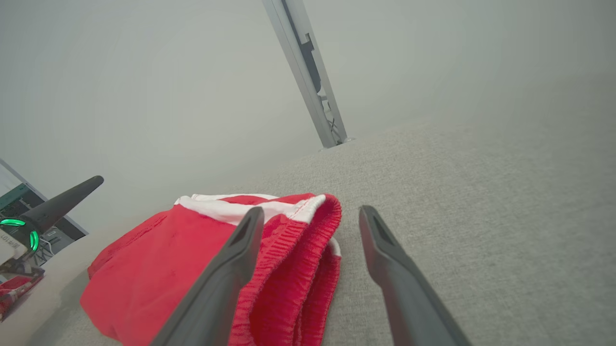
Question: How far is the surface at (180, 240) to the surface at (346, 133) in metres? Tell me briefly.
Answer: Straight line: 0.503m.

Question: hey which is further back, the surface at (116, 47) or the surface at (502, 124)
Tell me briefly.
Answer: Farther: the surface at (116, 47)

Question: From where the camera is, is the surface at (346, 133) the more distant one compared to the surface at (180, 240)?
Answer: Yes

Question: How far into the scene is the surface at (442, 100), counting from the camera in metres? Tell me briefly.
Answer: 0.561m or so.

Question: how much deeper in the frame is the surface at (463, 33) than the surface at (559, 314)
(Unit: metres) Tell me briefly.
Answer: by 0.376m

